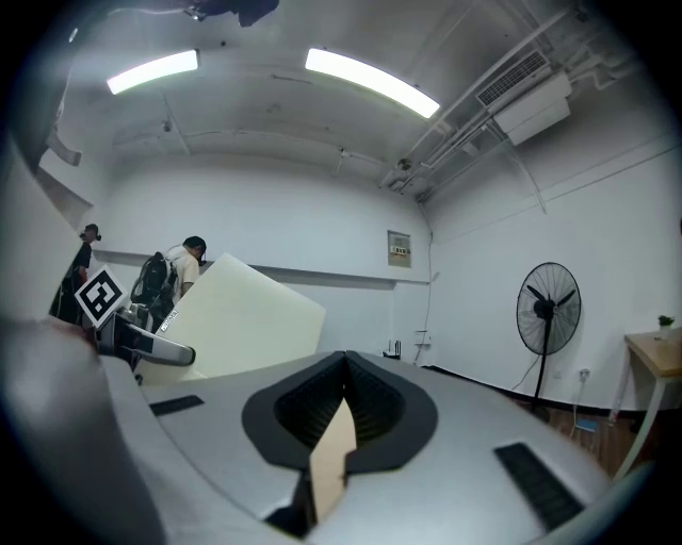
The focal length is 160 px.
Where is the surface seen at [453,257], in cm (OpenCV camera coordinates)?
(156.6, -22.5, 205.1)

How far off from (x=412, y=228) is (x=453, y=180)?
101.4 centimetres

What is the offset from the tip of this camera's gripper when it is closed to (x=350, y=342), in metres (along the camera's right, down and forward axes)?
(0.081, 0.843, 1.866)

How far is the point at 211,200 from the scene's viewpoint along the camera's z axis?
153.3 cm

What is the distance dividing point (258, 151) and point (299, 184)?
2.559 feet

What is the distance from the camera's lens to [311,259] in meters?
1.85

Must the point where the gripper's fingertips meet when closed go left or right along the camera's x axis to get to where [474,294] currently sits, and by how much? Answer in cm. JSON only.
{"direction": "right", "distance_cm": 164.9}

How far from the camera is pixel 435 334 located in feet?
7.12

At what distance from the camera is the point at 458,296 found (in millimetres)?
1908

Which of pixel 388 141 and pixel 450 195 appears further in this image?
pixel 450 195

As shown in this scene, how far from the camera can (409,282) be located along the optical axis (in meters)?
2.29

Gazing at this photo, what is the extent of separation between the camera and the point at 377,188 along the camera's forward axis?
2317 millimetres

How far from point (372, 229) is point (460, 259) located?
1.30 m

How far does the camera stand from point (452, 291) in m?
2.01

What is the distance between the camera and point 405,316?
2.21 m

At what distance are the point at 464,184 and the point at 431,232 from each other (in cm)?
91.9

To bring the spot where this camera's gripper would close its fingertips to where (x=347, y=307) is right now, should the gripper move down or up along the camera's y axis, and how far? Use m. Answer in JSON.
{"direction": "down", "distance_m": 0.388}

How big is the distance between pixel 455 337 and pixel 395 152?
2735mm

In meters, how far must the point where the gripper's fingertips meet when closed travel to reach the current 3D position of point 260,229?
1.94

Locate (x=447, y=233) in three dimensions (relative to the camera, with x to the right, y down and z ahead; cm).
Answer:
(156.5, -59.7, 217.8)

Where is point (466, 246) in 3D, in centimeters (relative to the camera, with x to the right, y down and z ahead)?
(164.8, -35.7, 186.1)

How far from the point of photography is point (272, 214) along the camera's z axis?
1.76 metres

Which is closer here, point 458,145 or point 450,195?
point 458,145

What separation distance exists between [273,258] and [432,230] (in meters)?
2.45

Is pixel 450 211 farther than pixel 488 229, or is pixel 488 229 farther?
pixel 450 211
